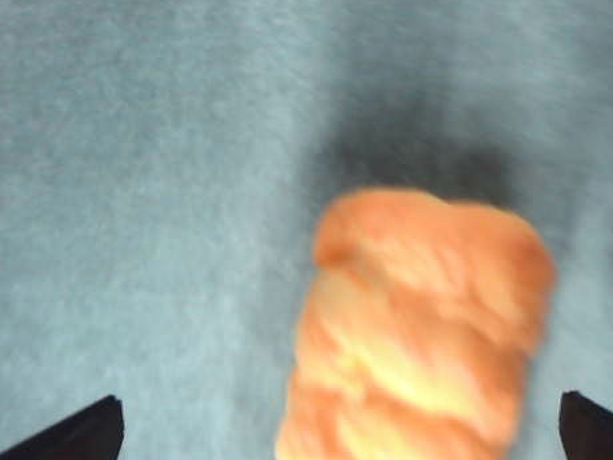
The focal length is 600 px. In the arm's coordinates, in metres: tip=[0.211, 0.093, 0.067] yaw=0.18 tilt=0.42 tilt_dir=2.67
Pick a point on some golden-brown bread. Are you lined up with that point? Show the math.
Golden-brown bread: pixel (417, 392)
Where the gripper would land: (355, 403)
Gap right in the image ≈ 0.013 m
Gap up in the image ≈ 0.004 m
Image right, in the arm's axes = (cos(yaw), sin(yaw)) = (cos(0.18), sin(0.18)) = (0.984, 0.179)
Image up, in the arm's axes = (-sin(yaw), cos(yaw)) = (-0.179, 0.984)
Move = gap right × image right + gap up × image up = 0.013 × (0.984, 0.179) + 0.004 × (-0.179, 0.984) = (0.012, 0.006) m
New position = tip + move = (0.211, 0.093) + (0.012, 0.006) = (0.223, 0.099) m
Length of the move = √(0.012² + 0.006²) = 0.013 m
Lined up (within 0.02 m)? 0.013 < 0.02, so yes
